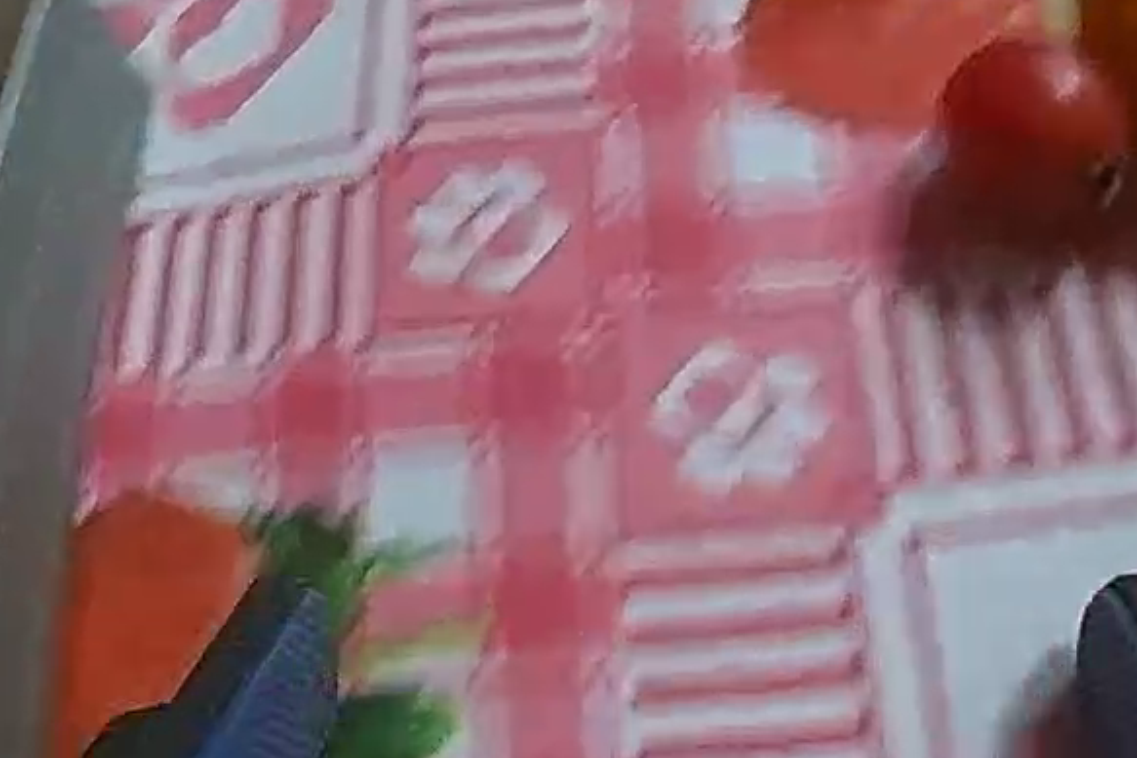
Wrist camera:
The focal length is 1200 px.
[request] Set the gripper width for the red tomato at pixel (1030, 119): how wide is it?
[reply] That'd be about 0.9 in.
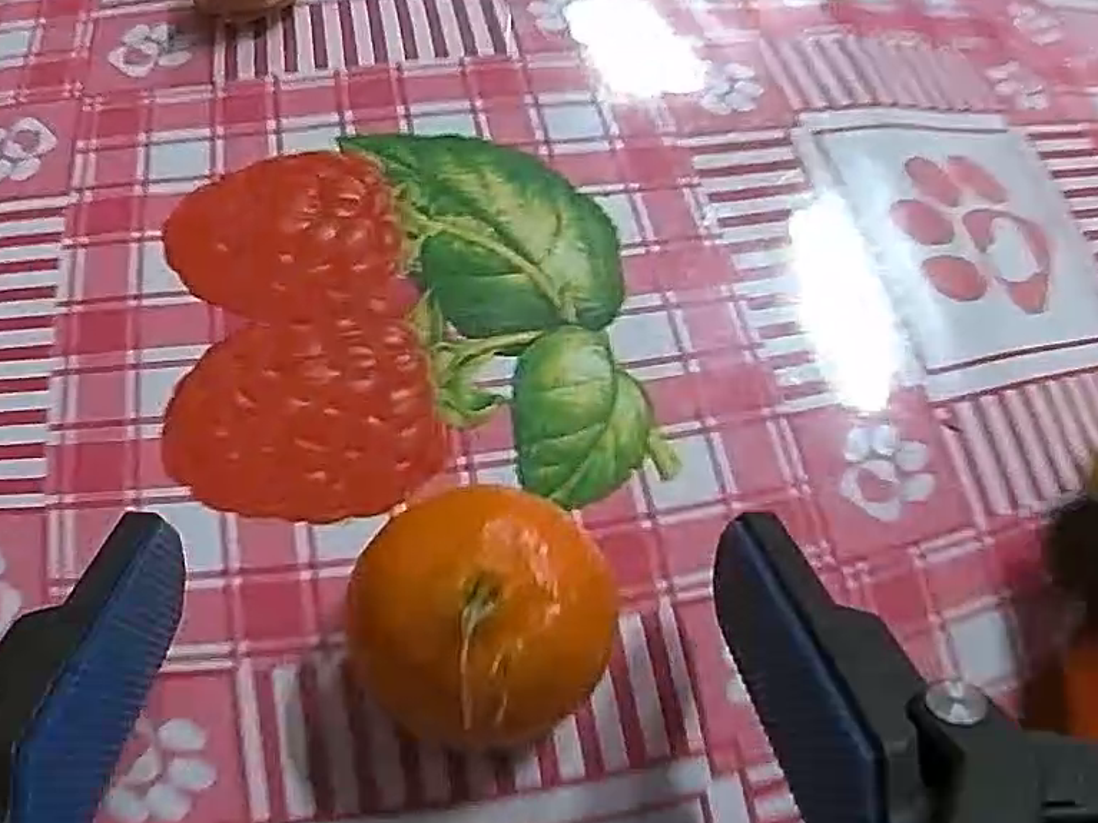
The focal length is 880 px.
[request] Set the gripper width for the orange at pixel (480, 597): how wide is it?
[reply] That'd be about 1.3 in.
